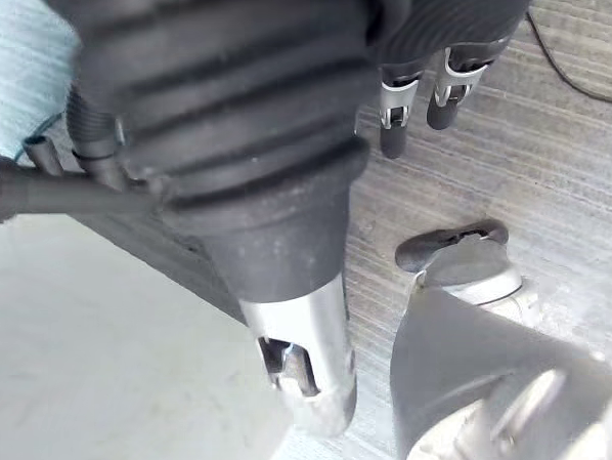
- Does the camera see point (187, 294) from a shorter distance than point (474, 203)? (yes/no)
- No
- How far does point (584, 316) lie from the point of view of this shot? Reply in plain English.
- It's roughly 55.3 centimeters from the lens.
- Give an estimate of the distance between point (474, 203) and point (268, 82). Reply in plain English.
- The distance is about 61.9 centimeters.
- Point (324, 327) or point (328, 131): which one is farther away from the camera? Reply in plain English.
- I'd go with point (324, 327).
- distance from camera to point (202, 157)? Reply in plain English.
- Its depth is about 7.8 centimeters.
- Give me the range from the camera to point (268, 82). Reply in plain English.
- I'd estimate 6.2 centimeters.
